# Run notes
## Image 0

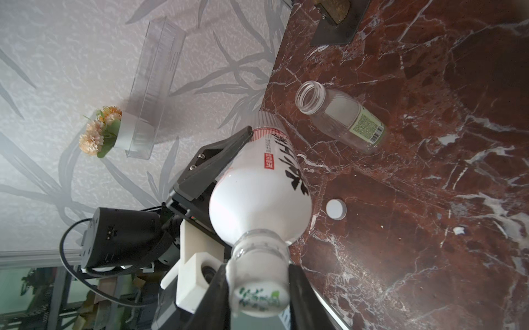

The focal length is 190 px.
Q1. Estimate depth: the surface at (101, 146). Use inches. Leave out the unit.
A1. 18.0

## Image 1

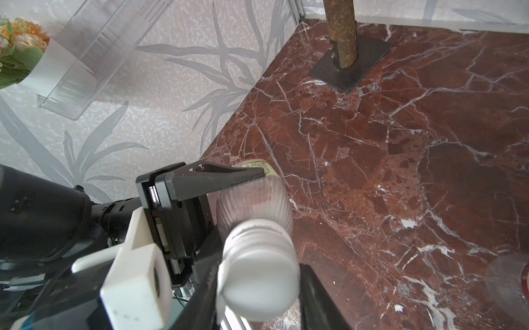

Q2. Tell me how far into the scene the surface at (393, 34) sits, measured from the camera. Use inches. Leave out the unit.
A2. 17.5

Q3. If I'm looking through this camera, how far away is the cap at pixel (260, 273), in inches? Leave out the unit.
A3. 3.2

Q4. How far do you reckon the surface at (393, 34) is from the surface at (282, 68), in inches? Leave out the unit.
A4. 11.4

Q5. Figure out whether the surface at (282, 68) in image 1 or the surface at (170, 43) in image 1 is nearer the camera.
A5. surface at (170, 43) in image 1

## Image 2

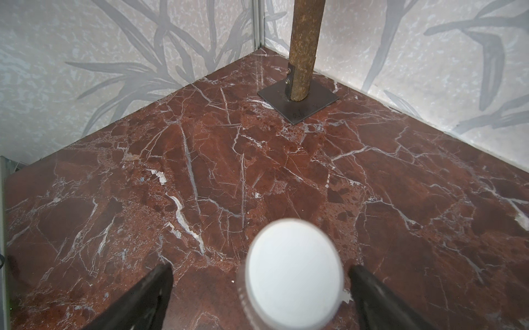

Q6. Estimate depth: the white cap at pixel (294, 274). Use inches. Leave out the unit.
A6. 2.9

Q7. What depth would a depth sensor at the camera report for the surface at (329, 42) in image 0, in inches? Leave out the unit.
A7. 19.2

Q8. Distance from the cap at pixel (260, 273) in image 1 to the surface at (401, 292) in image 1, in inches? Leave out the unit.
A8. 13.0

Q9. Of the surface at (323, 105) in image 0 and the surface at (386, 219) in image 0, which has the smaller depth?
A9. surface at (323, 105) in image 0

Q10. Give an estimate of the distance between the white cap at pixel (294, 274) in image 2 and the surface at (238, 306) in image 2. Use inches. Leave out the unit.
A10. 8.1

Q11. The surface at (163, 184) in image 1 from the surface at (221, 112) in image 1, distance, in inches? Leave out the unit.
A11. 23.2

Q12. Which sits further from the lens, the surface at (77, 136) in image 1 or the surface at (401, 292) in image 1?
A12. surface at (77, 136) in image 1

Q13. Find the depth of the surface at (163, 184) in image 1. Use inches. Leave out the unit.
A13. 5.8

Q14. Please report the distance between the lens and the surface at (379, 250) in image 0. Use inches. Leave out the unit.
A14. 12.6

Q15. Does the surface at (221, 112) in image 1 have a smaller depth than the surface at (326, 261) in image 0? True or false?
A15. False.

